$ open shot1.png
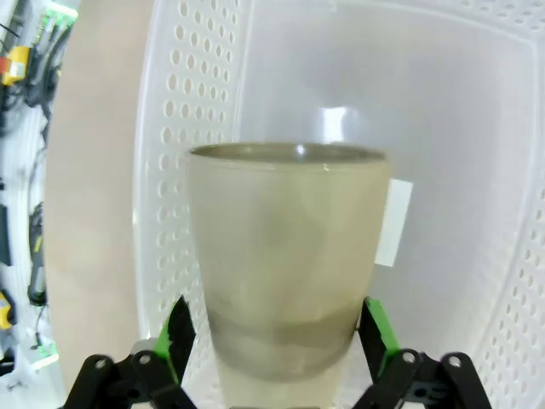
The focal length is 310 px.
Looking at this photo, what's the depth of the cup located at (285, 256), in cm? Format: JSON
{"result_cm": 9.3}
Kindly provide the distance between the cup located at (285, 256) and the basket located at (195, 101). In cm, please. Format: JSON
{"result_cm": 10.0}
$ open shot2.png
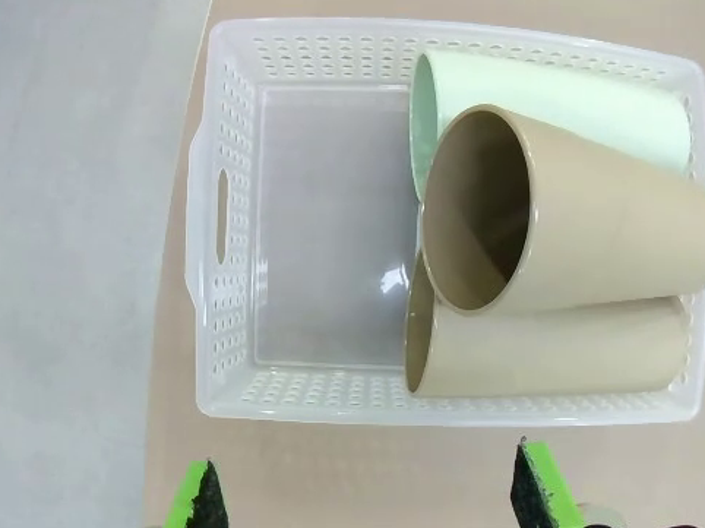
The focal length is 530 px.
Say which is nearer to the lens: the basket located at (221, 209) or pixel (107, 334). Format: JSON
{"result": "basket located at (221, 209)"}
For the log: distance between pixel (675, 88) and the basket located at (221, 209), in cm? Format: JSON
{"result_cm": 28.1}
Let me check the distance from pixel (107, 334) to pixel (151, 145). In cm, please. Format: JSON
{"result_cm": 46.8}
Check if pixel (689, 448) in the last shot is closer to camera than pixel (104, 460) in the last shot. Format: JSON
{"result": true}
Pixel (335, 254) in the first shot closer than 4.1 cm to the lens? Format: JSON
{"result": false}
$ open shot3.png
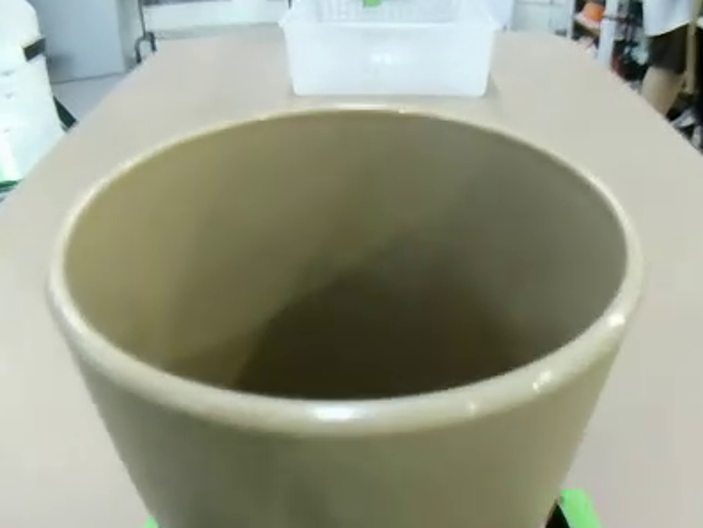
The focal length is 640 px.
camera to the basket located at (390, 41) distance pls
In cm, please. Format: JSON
{"result_cm": 57.6}
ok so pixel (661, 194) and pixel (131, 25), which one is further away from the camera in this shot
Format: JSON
{"result": "pixel (131, 25)"}
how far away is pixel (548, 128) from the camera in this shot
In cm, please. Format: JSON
{"result_cm": 55.6}
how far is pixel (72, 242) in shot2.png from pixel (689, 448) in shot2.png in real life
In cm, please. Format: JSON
{"result_cm": 130.2}
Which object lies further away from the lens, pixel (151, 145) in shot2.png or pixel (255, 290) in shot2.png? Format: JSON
{"result": "pixel (151, 145) in shot2.png"}
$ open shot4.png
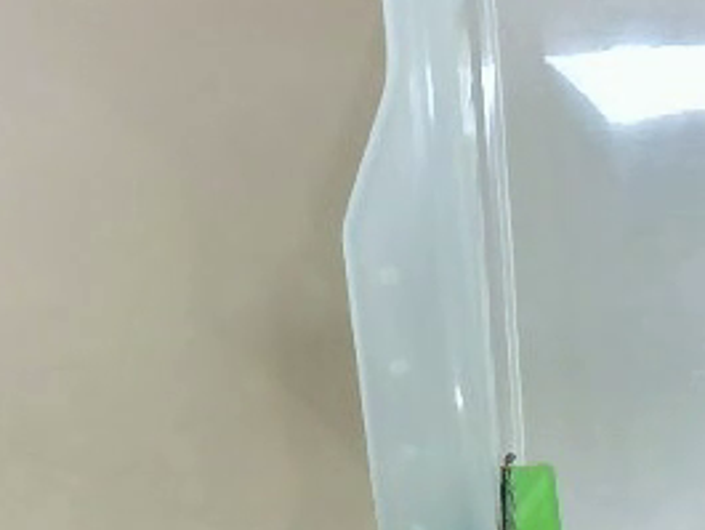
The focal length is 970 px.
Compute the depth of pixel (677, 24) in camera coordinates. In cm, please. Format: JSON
{"result_cm": 17.7}
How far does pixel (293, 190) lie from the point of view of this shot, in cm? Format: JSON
{"result_cm": 19.8}
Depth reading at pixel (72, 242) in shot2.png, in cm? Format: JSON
{"result_cm": 119.3}
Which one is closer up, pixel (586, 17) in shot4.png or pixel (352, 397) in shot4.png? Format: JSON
{"result": "pixel (586, 17) in shot4.png"}
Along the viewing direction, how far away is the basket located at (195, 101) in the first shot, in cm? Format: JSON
{"result_cm": 14.8}
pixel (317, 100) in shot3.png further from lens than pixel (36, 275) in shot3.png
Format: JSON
{"result": true}
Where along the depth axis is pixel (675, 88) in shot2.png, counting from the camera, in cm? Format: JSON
{"result_cm": 27.1}
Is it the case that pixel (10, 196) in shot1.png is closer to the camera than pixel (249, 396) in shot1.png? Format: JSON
{"result": false}
